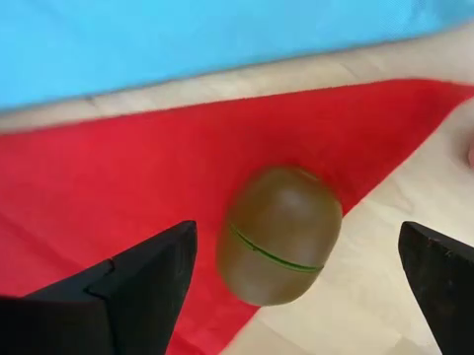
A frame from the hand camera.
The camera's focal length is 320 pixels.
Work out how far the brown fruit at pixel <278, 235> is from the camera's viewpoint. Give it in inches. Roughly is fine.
The brown fruit at pixel <278, 235> sits about 5 in away.
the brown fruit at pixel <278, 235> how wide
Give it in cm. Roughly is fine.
Close to 5 cm.
